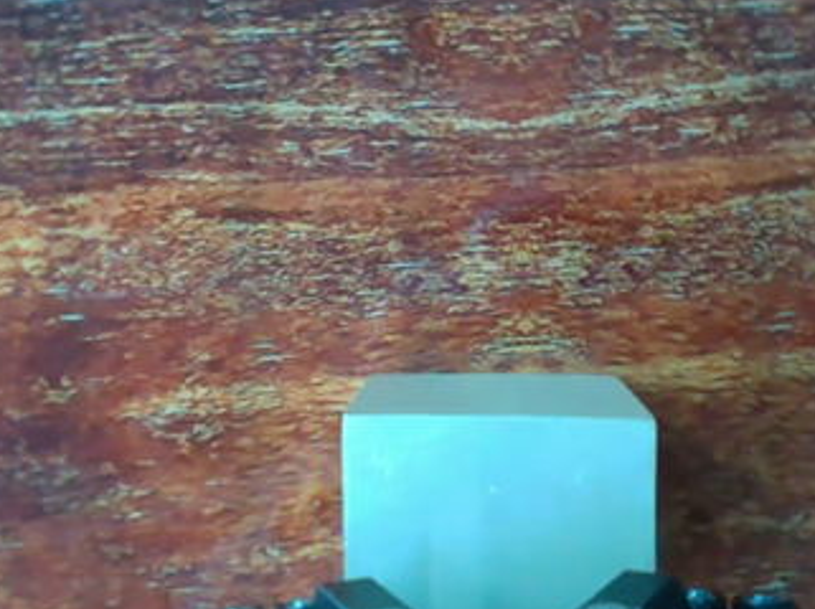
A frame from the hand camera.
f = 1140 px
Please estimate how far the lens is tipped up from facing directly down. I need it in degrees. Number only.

5

